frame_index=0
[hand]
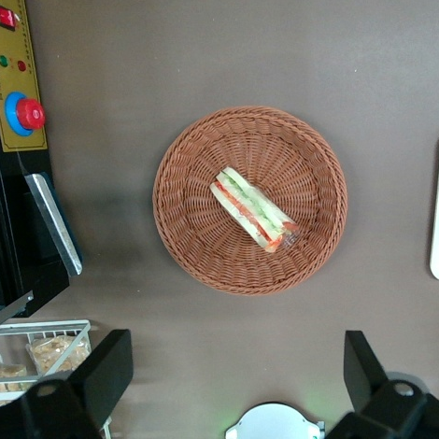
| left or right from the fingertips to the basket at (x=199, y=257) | left |
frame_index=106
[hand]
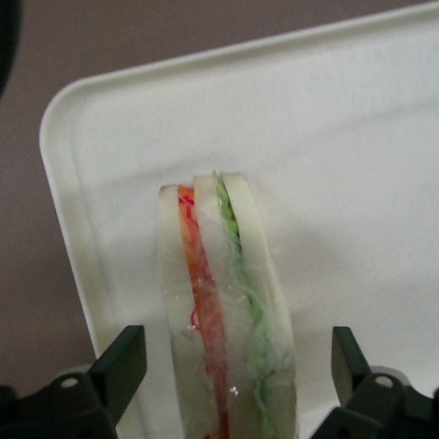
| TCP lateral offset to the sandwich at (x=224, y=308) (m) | left by 0.005 |
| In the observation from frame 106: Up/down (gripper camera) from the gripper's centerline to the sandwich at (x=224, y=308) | up |
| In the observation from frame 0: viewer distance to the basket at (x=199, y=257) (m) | 0.592 |
